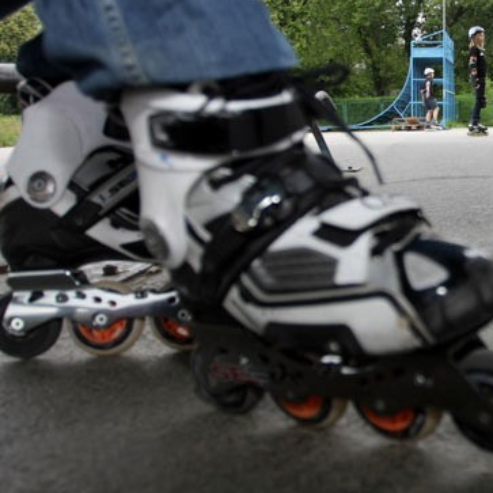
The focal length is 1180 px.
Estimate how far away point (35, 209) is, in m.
1.250
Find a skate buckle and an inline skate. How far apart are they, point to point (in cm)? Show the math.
Skate buckle: at (256, 213), depth ≈ 99.5 cm
Inline skate: at (317, 275), depth ≈ 96.2 cm
Offset in the image plane ≈ 7.3 cm
Depth offset = 99.5 - 96.2 = 3.3 cm
Total distance = √(offset in the image plane² + depth offset²) = √(7.3² + 3.3²) = 8.0 cm
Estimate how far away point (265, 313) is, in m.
0.987
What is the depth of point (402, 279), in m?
0.946
